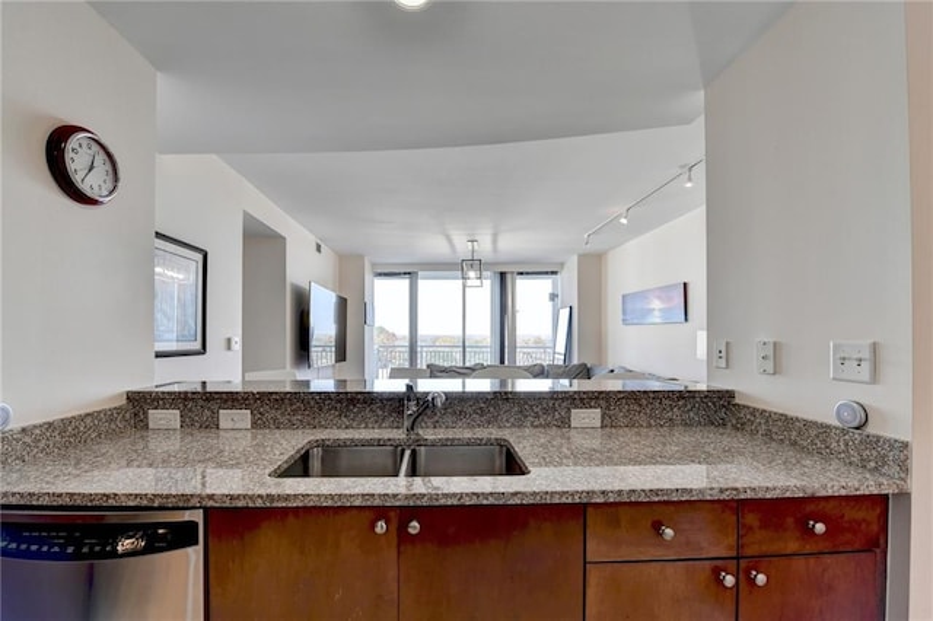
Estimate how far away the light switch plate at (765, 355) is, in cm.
151.1
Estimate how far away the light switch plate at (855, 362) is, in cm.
117.6
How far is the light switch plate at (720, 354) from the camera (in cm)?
177.3
